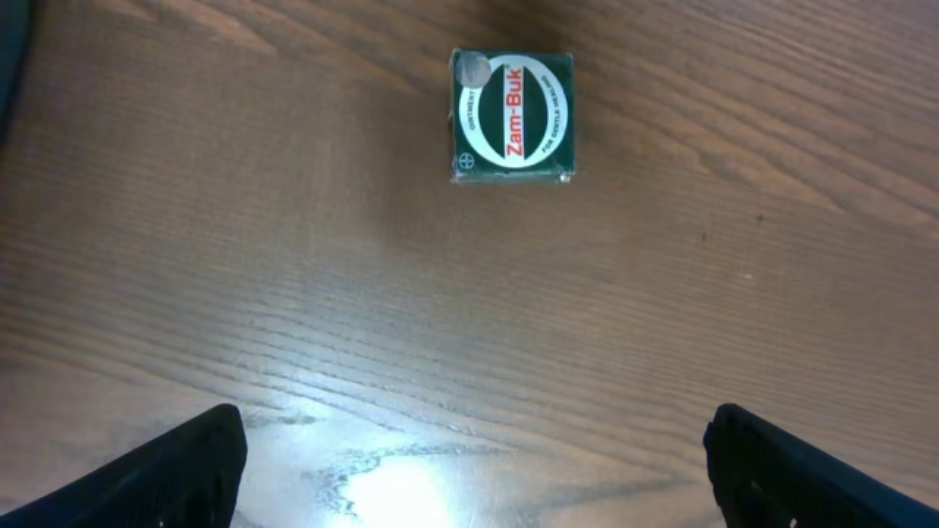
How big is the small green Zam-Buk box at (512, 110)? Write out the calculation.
Real size ~ 6.4 cm
Edges: (512, 53), (512, 182)
Size in the image = 182 - 53 = 129 px
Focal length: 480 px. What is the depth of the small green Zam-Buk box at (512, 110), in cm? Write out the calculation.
Depth = focal length * real size / size in the image = 480 * 6.4 / 129 = 23.8 cm
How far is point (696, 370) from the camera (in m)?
0.286
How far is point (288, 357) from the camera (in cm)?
25.3
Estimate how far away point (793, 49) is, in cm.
28.7
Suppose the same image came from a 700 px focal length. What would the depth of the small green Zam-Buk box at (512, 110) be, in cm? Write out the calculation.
Depth = focal length * real size / size in the image = 700 * 6.4 / 129 = 34.7 cm
